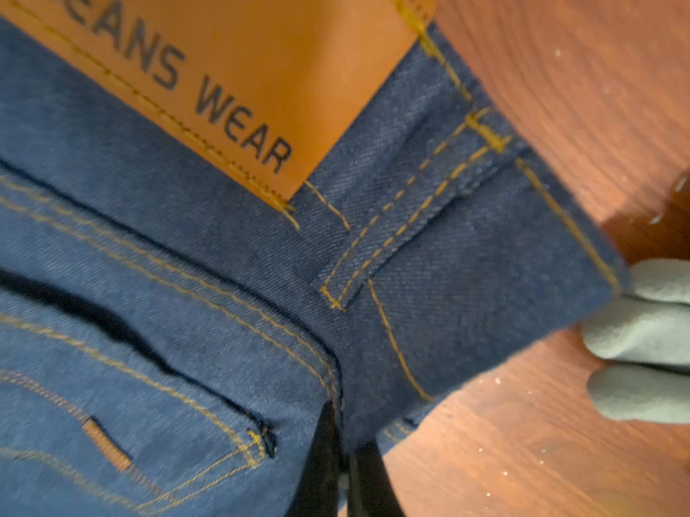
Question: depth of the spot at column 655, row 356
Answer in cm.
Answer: 8.1 centimetres.

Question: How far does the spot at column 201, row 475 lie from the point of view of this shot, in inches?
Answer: 5.3 inches.

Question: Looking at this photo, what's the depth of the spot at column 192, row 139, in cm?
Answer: 8.2 centimetres.

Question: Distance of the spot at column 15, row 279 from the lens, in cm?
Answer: 9.8 centimetres.

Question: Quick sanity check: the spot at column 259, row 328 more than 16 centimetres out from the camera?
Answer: No.

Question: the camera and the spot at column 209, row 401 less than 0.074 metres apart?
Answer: No.

